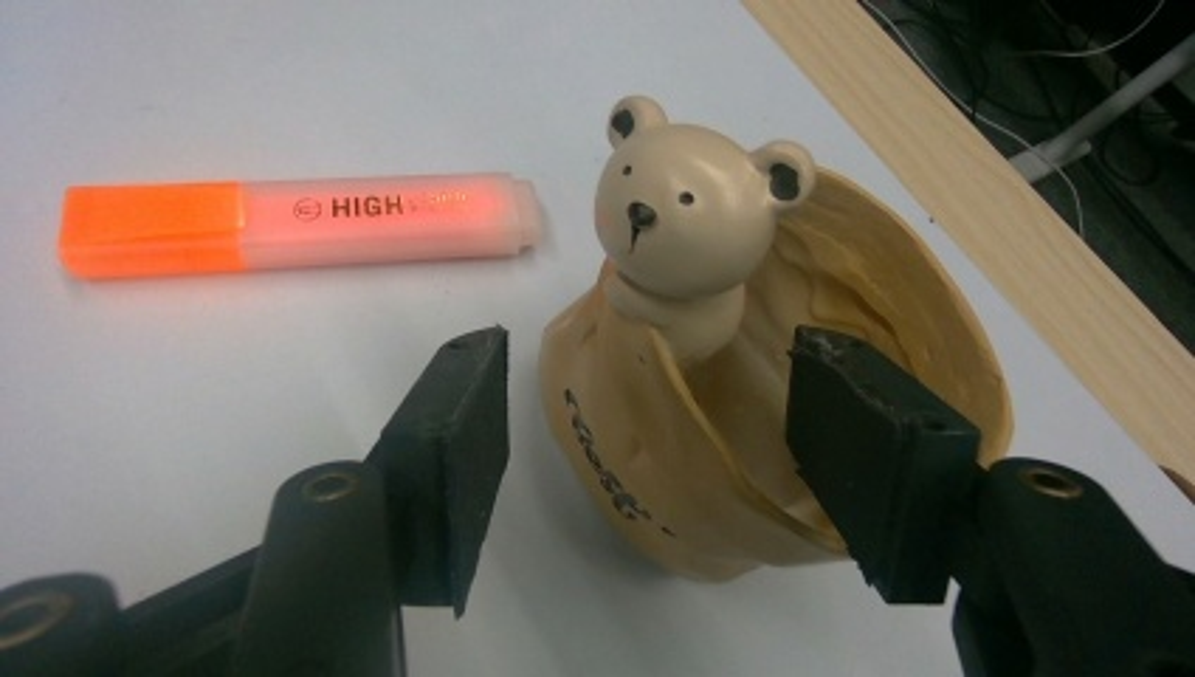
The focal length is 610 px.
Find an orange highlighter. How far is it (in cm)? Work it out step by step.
Pixel: (226, 227)
Endpoints: (298, 181), (301, 266)
Apparent size = √((301 − 298)² + (266 − 181)²) = 85 px
Actual size ≈ 2.3 cm
Depth = focal length × actual size ÷ apparent size = 610 × 2.3 ÷ 85 = 16.5 cm
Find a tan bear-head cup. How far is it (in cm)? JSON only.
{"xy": [753, 246], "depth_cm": 7.2}
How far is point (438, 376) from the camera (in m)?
0.08
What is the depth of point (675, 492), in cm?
9.9
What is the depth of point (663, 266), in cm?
7.2
